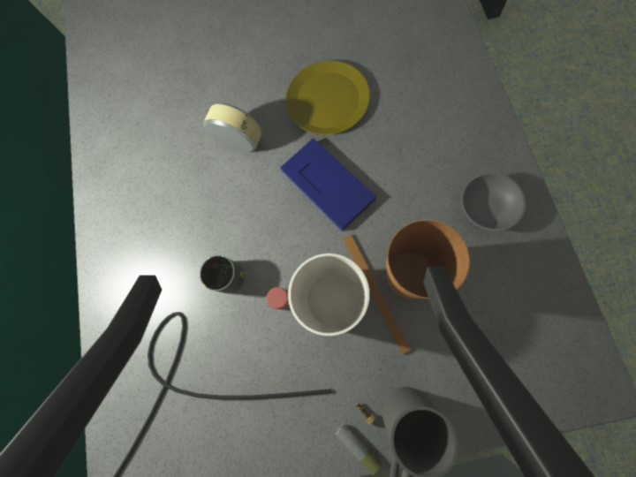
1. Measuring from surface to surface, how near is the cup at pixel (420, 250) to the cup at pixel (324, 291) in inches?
1
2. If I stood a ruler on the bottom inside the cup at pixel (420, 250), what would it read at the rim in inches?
5
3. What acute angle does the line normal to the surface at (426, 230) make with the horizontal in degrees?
4
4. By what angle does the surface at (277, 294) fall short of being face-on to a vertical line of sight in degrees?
0
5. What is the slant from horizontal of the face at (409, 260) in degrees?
0
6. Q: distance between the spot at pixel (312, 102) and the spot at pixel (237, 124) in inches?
6
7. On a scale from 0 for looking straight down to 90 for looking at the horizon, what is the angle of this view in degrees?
15
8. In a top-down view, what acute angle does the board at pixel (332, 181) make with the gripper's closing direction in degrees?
49
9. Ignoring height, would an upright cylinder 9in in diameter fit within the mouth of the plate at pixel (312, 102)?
no
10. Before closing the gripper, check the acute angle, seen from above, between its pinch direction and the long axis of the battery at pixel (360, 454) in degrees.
45
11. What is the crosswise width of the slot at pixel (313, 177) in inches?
1
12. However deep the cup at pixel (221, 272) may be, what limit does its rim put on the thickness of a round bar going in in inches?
2
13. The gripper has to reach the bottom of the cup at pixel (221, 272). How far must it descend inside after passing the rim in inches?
2
